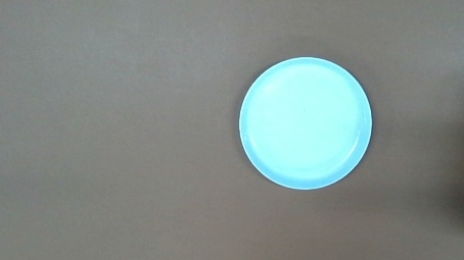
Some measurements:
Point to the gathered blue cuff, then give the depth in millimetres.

not in frame

Check whether the width of the blue plate is under 80 millimetres. Reply YES or NO.

NO

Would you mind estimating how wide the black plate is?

not in view

